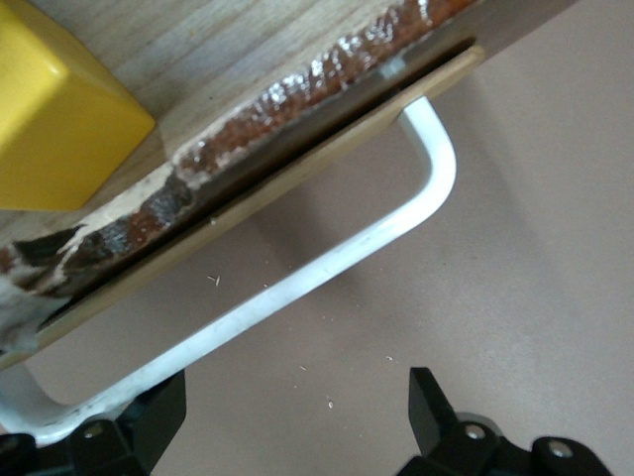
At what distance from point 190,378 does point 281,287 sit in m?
0.204

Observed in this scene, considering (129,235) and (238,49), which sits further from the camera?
(238,49)

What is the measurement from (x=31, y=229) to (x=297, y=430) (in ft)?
0.692

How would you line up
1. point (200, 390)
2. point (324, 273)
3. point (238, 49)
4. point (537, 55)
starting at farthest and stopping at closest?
point (200, 390) → point (537, 55) → point (238, 49) → point (324, 273)

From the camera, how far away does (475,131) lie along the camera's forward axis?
0.257 meters

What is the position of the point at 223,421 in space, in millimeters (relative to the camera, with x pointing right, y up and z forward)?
(-71, -132, 282)

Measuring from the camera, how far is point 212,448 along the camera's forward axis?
283 mm

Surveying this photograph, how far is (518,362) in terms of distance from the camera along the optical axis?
0.865ft

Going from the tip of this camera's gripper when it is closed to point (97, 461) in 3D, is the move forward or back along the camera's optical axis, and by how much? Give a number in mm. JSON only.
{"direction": "back", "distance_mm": 70}

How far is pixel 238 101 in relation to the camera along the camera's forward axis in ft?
0.536

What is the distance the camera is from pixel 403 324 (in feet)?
0.879

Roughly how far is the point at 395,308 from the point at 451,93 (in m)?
0.151

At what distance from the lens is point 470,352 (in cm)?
26.6

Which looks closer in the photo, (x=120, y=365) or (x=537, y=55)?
(x=537, y=55)

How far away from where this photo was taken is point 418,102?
119 millimetres

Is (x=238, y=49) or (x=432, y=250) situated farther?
(x=432, y=250)

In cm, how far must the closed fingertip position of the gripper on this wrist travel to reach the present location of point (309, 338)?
11.0

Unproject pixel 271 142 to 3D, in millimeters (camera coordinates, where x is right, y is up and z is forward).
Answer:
(-13, 27, 104)

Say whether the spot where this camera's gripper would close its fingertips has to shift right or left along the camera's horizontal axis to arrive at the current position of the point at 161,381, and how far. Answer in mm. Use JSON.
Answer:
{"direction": "left", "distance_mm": 46}

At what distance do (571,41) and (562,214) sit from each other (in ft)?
0.368

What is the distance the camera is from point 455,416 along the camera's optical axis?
116mm

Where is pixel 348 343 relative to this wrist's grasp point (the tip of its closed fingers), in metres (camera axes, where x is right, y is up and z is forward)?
(0.030, -0.009, 0.107)

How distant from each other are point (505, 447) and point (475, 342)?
172 mm

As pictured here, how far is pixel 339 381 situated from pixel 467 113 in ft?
0.673

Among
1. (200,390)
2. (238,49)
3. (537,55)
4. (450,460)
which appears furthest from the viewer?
(200,390)

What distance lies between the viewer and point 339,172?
26.6 centimetres

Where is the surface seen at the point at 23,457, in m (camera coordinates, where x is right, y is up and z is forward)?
(-0.075, -0.055, 0.097)
